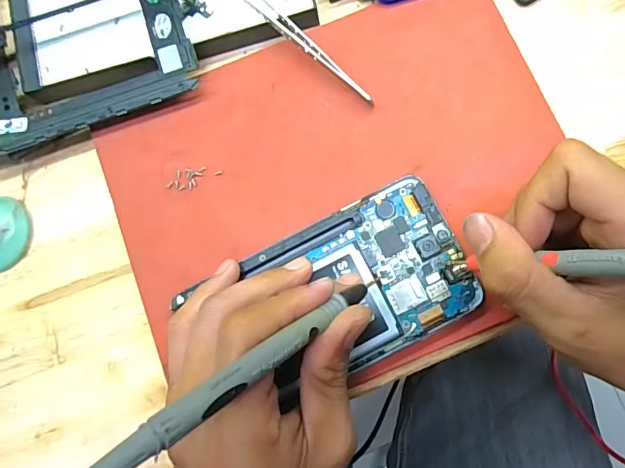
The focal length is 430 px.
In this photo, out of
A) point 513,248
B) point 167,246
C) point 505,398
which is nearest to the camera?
point 513,248

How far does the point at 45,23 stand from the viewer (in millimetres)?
287

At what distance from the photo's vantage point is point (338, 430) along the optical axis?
183 mm

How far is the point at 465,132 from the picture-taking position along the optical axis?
0.766ft

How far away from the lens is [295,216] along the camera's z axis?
242 millimetres

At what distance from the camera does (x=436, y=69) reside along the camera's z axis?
0.24 meters

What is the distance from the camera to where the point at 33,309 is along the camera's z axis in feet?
0.87

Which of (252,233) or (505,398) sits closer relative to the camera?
(252,233)

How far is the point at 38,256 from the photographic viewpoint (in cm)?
27.4

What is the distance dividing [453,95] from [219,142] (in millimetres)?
137

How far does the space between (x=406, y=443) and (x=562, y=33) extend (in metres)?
0.37

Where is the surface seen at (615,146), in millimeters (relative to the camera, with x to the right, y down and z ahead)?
(170, -49, 225)

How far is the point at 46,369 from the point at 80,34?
0.680ft

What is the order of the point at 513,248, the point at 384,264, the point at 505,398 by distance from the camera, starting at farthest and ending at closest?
the point at 505,398, the point at 384,264, the point at 513,248

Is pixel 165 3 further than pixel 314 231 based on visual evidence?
Yes

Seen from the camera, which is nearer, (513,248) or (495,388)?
(513,248)

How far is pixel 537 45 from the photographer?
235 mm

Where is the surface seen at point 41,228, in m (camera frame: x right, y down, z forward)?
(-0.158, -0.004, 0.274)

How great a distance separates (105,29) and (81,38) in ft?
0.05

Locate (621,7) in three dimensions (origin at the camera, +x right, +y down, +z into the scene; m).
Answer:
(0.186, -0.136, 0.237)

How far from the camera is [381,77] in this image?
0.24m

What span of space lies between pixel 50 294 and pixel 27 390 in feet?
0.17

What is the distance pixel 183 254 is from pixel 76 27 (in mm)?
163
